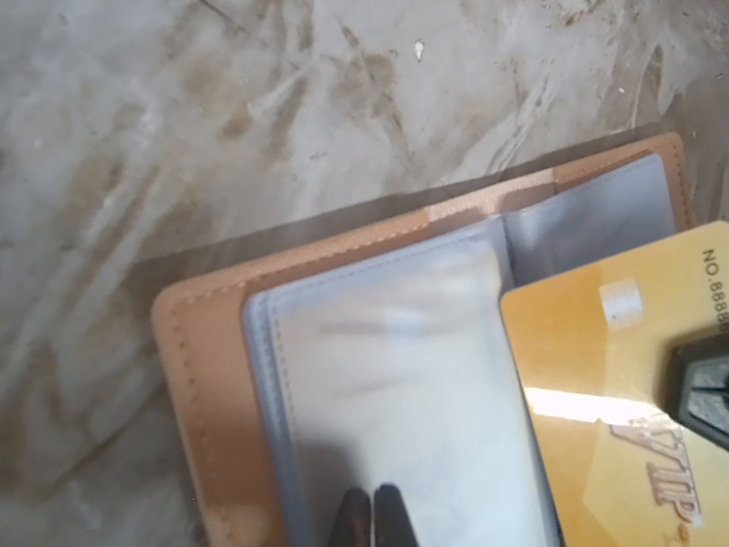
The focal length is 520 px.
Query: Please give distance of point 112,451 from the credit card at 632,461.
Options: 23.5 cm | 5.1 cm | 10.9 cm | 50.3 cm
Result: 10.9 cm
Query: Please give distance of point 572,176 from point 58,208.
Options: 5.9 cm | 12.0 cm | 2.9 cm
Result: 12.0 cm
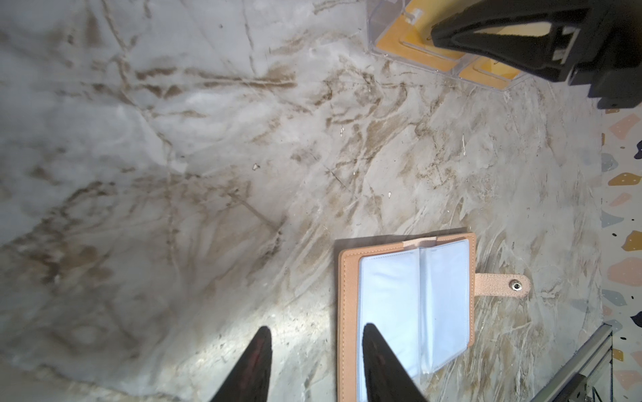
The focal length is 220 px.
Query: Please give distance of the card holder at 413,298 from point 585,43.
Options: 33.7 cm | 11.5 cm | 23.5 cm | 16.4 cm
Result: 16.4 cm
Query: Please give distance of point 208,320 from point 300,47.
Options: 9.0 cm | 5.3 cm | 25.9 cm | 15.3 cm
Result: 15.3 cm
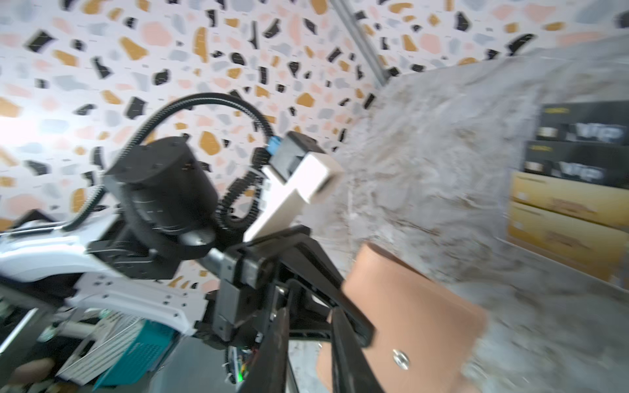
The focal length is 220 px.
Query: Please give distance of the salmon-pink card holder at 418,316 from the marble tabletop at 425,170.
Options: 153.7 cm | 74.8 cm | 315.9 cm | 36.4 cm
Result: 36.4 cm
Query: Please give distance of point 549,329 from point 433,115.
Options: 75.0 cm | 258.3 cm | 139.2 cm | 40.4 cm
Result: 40.4 cm
